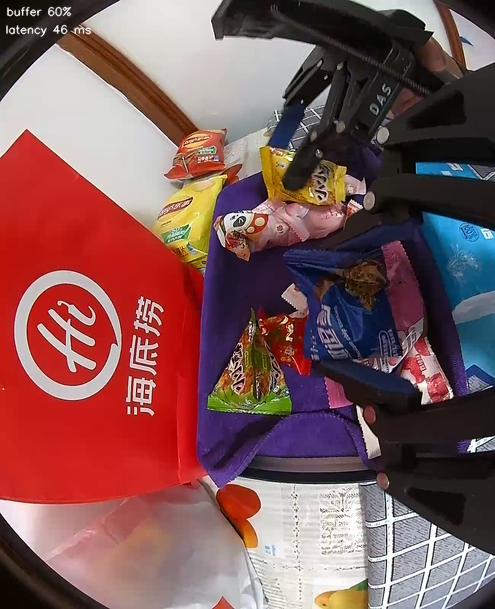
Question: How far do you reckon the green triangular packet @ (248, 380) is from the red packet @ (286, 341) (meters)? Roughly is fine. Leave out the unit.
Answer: 0.05

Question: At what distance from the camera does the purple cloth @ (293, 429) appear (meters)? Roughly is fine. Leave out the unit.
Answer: 0.17

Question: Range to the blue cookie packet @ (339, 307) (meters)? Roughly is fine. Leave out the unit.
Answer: 0.10

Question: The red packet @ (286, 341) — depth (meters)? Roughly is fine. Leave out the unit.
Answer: 0.18

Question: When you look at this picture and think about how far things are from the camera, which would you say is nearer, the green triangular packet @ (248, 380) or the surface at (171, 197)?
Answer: green triangular packet @ (248, 380)

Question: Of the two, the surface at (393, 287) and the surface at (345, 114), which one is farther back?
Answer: surface at (393, 287)

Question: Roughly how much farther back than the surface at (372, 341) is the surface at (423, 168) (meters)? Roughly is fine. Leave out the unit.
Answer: 0.04

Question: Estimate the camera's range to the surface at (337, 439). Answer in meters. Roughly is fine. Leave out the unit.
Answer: 0.15

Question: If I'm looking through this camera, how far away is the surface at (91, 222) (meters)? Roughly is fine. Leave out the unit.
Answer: 0.13

